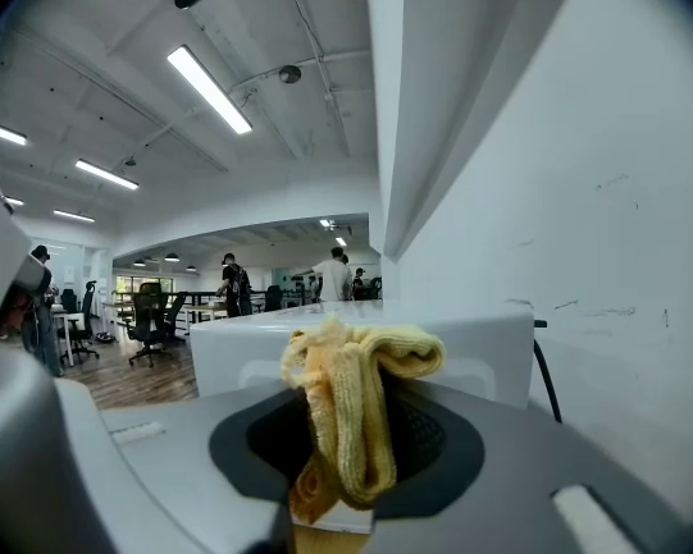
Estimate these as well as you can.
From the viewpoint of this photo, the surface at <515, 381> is 0.10 metres away.
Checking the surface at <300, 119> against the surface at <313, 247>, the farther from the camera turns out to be the surface at <313, 247>.
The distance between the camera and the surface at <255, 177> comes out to 3.08 metres.
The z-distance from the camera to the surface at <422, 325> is 0.13 metres.
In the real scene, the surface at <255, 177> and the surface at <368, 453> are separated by 3.90 metres, point to point.
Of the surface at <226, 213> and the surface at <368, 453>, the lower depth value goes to the surface at <368, 453>.
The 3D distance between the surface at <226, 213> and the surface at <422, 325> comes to 3.96 metres.
